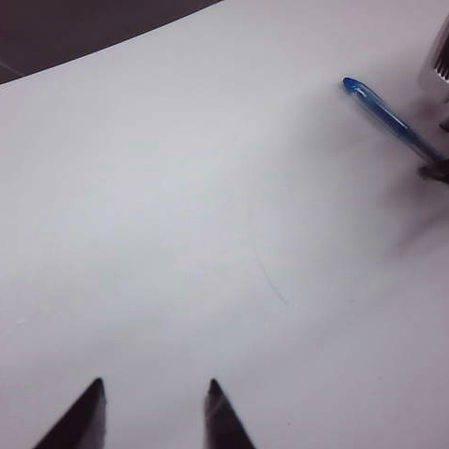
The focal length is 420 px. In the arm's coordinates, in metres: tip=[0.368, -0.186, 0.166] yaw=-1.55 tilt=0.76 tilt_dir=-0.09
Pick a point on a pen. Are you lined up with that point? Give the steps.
Pen: pixel (358, 89)
Where the gripper would land if lowered straight down: (149, 353)
Gap right in the image: about 0.162 m
Gap up in the image: about 0.213 m
Image right, in the arm's axes = (cos(yaw), sin(yaw)) = (cos(-1.55), sin(-1.55)) = (0.021, -1.000)
Image up, in the arm's axes = (-sin(yaw), cos(yaw)) = (1.000, 0.021)
Move = gap right * image right + gap up * image up = 0.162 * (0.021, -1.000) + 0.213 * (1.000, 0.021) = (0.216, -0.158) m
Goal = tip + move = (0.368, -0.186) + (0.216, -0.158) = (0.584, -0.344) m
Length of the move = sqrt(0.216^2 + (-0.158)^2) = 0.268 m
Lined up (within 0.02 m)? 0.268 >= 0.02, so no
